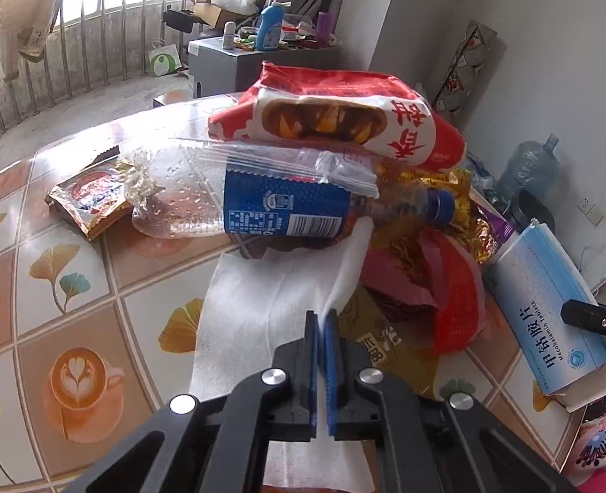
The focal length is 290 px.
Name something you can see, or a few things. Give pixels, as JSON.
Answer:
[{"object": "tiled table", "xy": [58, 264]}]

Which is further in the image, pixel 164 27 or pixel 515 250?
pixel 164 27

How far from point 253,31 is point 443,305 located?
48.27 inches

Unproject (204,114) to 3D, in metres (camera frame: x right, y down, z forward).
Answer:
(-0.128, -0.170, 0.331)

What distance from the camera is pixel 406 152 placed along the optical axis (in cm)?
17.4

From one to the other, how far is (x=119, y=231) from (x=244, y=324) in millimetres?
131

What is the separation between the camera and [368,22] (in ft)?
3.256

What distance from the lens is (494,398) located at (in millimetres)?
157

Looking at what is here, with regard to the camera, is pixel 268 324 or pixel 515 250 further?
pixel 515 250

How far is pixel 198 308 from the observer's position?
0.567 feet

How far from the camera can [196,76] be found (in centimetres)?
97.6

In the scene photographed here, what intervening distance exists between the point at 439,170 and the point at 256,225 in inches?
5.42

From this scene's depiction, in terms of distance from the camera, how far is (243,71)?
835 mm

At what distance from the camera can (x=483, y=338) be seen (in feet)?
0.621

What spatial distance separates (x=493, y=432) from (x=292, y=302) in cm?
12.5

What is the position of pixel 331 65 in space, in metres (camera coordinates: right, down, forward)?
(0.119, -0.816, 1.117)

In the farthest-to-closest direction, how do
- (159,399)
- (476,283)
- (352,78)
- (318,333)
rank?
(352,78) > (476,283) > (159,399) > (318,333)

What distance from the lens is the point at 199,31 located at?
1236mm
